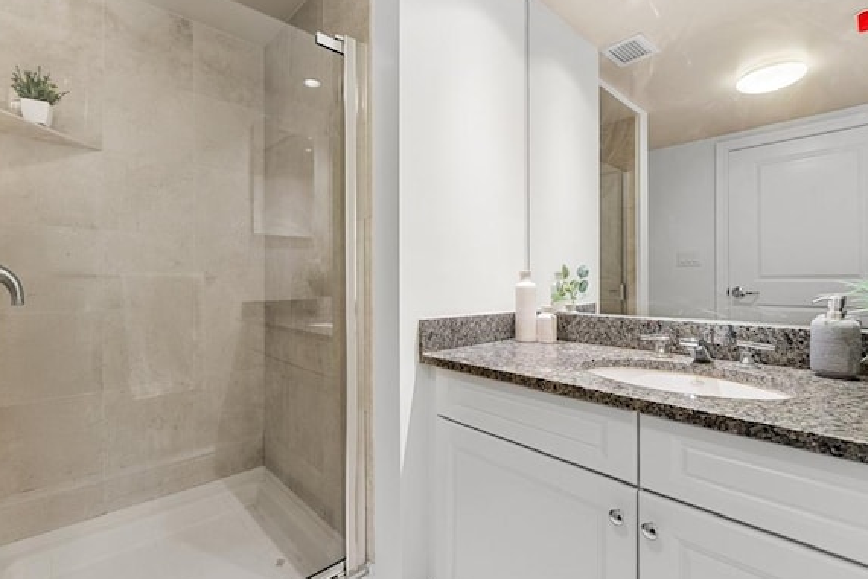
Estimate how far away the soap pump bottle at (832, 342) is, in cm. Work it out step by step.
Endpoints: (835, 293), (835, 378)
Actual size ≈ 19.5 cm
Size in pixels = 378 − 293 = 85 px
Focal length ≈ 420 px
Distance = focal length × actual size / size in pixels = 420 × 19.5 / 85 = 96.4 cm
